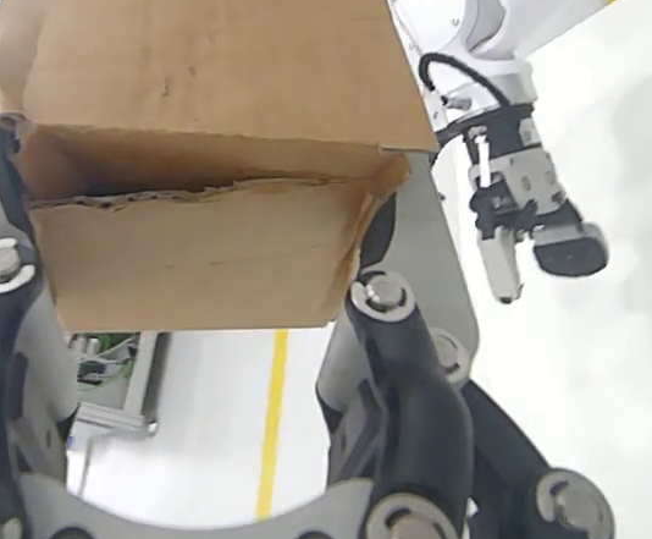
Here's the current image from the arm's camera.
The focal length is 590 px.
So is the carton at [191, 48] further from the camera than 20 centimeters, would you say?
No.
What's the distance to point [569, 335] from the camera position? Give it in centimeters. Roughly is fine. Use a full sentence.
The depth of point [569, 335] is 68 centimeters.
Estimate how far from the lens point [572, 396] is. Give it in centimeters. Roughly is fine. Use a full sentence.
The camera sees point [572, 396] at a depth of 66 centimeters.
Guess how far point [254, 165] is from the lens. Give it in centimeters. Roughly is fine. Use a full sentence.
In this image, the depth of point [254, 165] is roughly 10 centimeters.
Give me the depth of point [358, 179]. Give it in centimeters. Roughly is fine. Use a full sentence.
From the lens, point [358, 179] is about 11 centimeters away.
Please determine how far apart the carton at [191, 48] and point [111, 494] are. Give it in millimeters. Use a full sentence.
Measured point to point, the carton at [191, 48] and point [111, 494] are 3780 millimeters apart.
